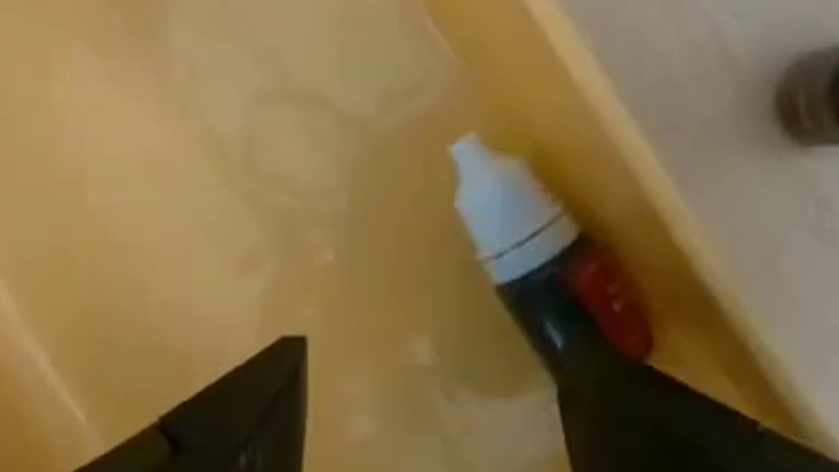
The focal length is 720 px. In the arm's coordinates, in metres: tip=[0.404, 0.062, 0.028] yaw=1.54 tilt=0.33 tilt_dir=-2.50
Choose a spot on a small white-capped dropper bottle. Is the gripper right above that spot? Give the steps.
Small white-capped dropper bottle: pixel (523, 267)
Where the gripper would land: (460, 328)
Offset right in the picture ≈ 0.012 m
Offset up in the picture ≈ 0.014 m
Picture right, in the arm's axes = (cos(yaw), sin(yaw)) = (cos(1.54), sin(1.54)) = (0.031, 1.000)
Picture up, in the arm's axes = (-sin(yaw), cos(yaw)) = (-1.000, 0.031)
Move = offset right · picture right + offset up · picture up = 0.012 · (0.031, 1.000) + 0.014 · (-1.000, 0.031) = (-0.014, 0.012) m
Target = tip + move = (0.404, 0.062) + (-0.014, 0.012) = (0.390, 0.074) m
Length of the move = √((-0.014)² + 0.012²) = 0.018 m
Lined up (within 0.02 m)? 0.018 < 0.02, so yes
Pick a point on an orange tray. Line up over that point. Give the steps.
Orange tray: pixel (40, 167)
Where the gripper would land: (460, 328)
Offset right in the picture ≈ -0.087 m
Offset up in the picture ≈ 0.031 m
Picture right, in the arm's axes = (cos(yaw), sin(yaw)) = (cos(1.54), sin(1.54)) = (0.031, 1.000)
Picture up, in the arm's axes = (-sin(yaw), cos(yaw)) = (-1.000, 0.031)
Move = offset right · picture right + offset up · picture up = -0.087 · (0.031, 1.000) + 0.031 · (-1.000, 0.031) = (-0.034, -0.086) m
Target = tip + move = (0.404, 0.062) + (-0.034, -0.086) = (0.370, -0.024) m
Length of the move = √((-0.034)² + (-0.086)²) = 0.092 m
Lined up already (within 0.02 m)? 0.092 ≥ 0.02, so no
